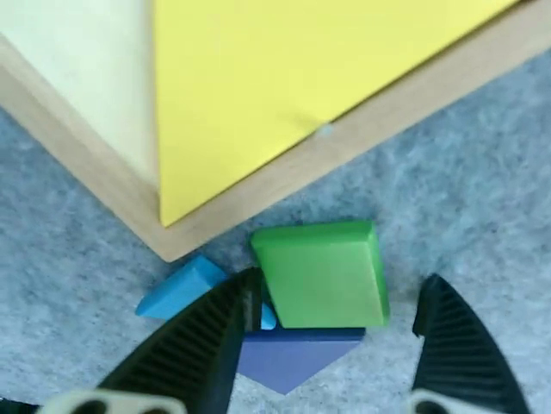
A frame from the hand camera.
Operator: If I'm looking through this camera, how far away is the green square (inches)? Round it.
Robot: 4
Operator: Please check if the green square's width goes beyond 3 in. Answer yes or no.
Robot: no
